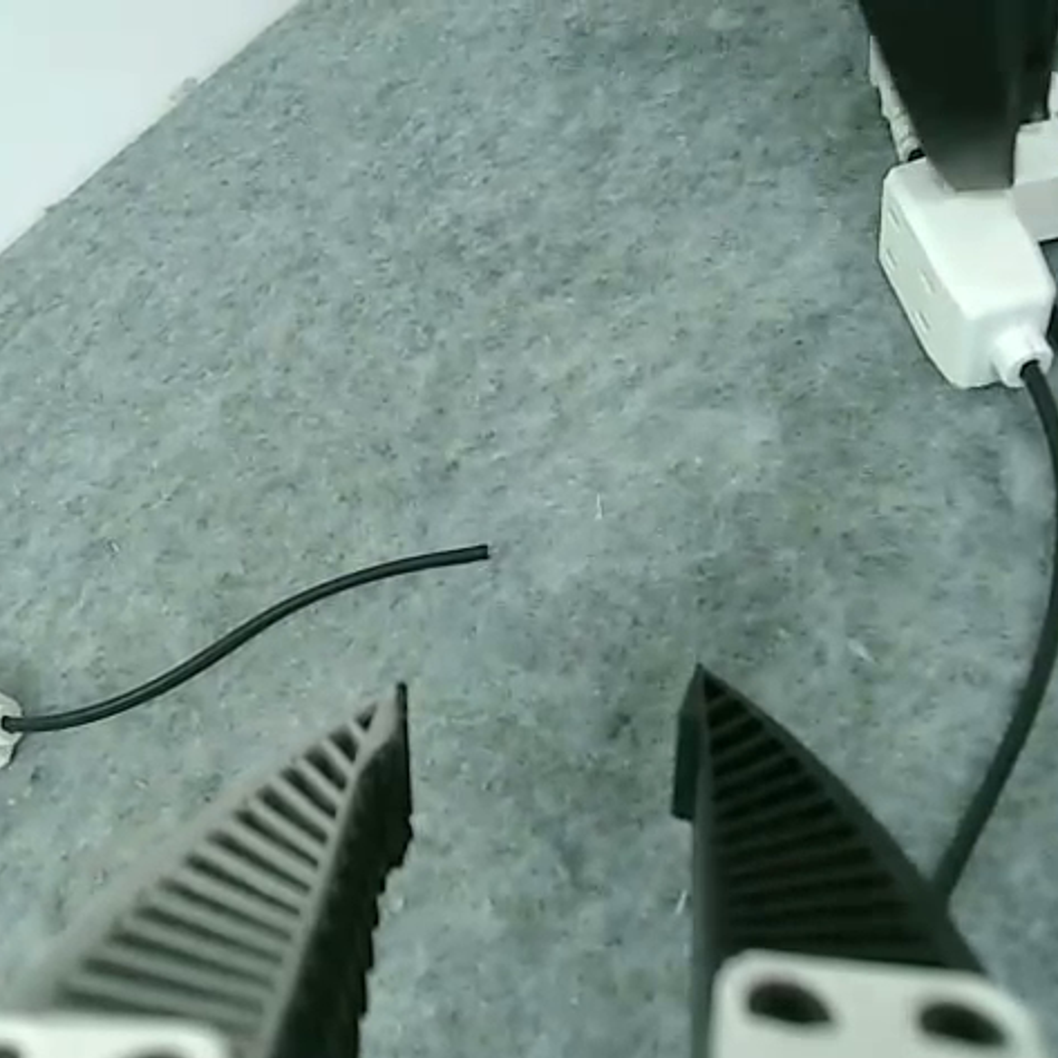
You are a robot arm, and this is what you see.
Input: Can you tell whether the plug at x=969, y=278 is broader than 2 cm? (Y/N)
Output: Y.
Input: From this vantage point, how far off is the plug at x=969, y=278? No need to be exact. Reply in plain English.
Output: The plug at x=969, y=278 appears at a camera distance of 0.22 m.
